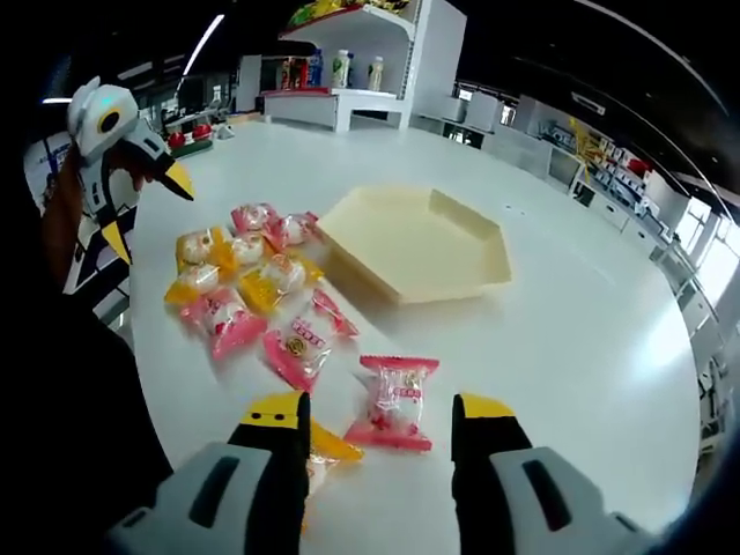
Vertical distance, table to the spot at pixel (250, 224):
17 mm
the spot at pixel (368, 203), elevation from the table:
15 mm
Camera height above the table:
159 mm
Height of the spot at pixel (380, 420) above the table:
18 mm
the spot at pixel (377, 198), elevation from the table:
21 mm
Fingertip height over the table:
33 mm
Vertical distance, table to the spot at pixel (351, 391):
0 mm
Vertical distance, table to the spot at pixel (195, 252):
16 mm
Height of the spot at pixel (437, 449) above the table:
0 mm
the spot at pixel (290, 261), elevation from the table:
23 mm
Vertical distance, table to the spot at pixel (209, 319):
21 mm
